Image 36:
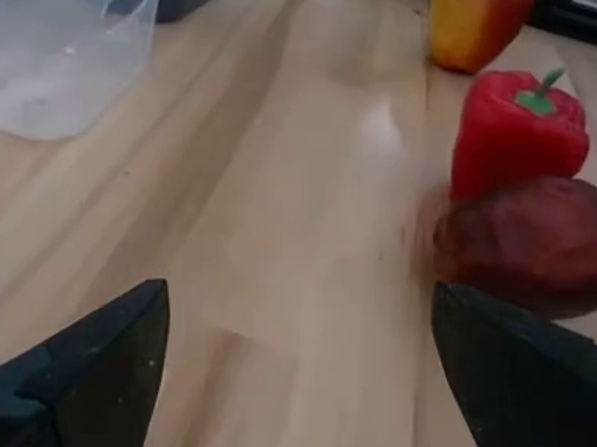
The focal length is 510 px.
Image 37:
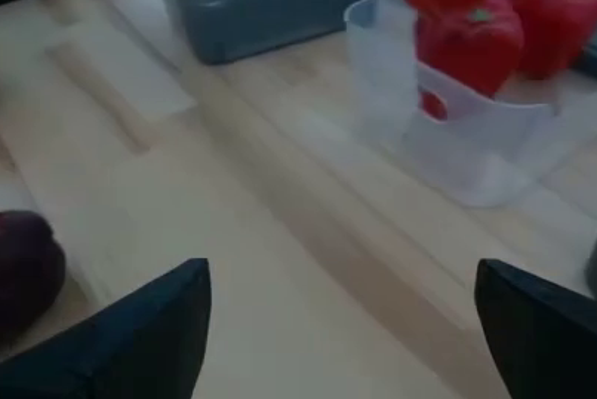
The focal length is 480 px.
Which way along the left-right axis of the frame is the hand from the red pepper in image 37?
left
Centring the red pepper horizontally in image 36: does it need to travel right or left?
left
